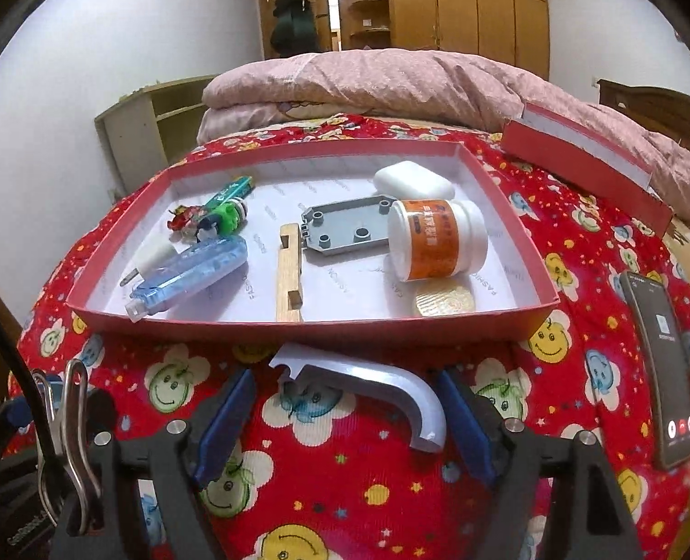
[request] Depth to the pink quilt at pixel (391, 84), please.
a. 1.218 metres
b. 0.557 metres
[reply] b. 0.557 metres
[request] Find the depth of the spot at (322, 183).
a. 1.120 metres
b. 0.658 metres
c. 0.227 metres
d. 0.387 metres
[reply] c. 0.227 metres
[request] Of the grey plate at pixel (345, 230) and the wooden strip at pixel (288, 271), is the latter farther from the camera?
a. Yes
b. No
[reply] b. No
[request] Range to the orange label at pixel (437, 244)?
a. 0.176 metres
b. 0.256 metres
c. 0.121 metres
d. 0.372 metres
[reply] c. 0.121 metres
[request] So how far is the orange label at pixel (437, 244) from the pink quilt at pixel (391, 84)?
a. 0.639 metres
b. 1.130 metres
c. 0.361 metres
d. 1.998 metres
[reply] a. 0.639 metres
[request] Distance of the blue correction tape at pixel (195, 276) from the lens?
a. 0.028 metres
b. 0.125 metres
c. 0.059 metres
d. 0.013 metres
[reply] b. 0.125 metres
